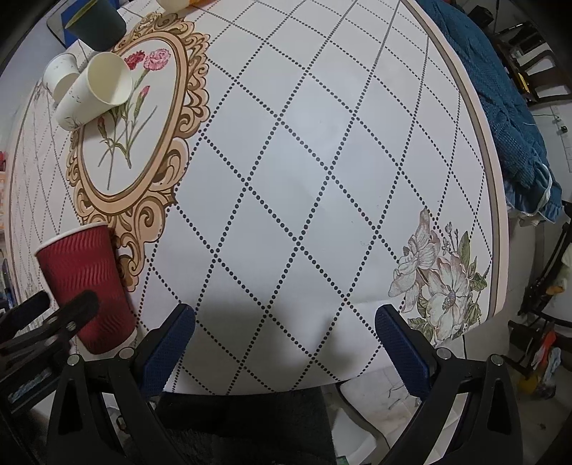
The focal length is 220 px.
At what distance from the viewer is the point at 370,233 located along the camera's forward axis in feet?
0.57

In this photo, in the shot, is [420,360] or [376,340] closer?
[420,360]

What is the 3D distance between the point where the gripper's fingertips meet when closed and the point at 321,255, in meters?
0.06

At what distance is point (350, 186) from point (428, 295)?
0.13m

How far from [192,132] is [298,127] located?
9.3cm

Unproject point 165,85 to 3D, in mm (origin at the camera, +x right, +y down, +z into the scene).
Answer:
(-123, -163, 159)

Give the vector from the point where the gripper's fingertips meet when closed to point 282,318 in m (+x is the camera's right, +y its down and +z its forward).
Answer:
(-0.002, 0.027, 0.049)

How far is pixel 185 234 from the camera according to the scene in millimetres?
171

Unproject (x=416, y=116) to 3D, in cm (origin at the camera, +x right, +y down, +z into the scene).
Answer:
(13.4, -12.8, 16.5)

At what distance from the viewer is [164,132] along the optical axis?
0.16m

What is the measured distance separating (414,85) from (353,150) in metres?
0.12

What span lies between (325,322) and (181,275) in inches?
5.15

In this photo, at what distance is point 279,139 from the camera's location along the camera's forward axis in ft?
0.55

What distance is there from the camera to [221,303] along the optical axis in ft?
0.58

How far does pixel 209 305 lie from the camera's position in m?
0.18

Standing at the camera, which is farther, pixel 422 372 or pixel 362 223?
pixel 362 223

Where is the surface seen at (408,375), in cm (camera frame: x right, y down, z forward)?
(5.0, 5.3, 6.5)

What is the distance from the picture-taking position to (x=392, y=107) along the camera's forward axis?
165mm

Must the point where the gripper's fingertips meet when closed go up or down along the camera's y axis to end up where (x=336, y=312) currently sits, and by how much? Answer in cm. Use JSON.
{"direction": "down", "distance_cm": 2.3}

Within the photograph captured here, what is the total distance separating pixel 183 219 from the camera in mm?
170

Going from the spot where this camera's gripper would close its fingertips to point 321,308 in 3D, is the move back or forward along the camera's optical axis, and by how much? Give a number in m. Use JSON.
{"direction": "forward", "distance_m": 0.049}

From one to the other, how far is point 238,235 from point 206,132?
95 millimetres

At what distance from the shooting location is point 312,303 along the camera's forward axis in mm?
177

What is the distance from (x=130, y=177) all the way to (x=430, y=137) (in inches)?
11.74
